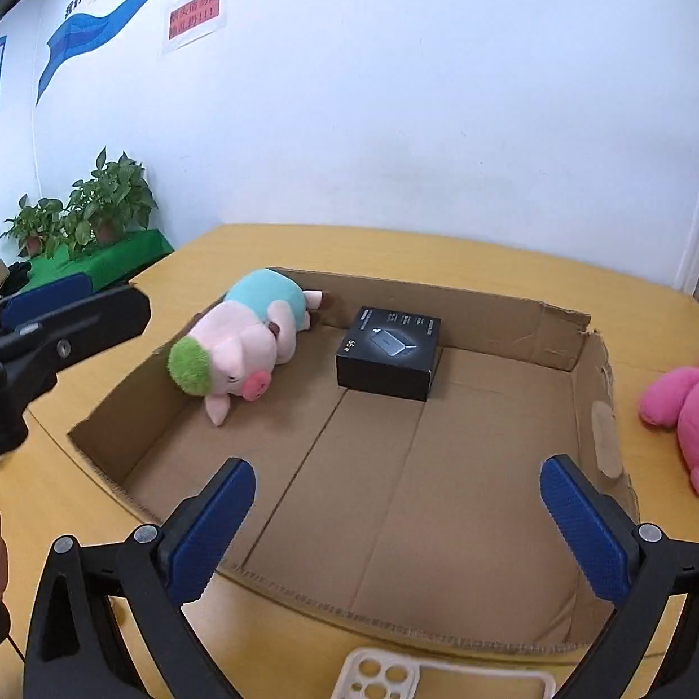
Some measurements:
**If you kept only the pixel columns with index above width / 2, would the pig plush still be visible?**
no

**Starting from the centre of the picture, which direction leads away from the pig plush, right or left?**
right

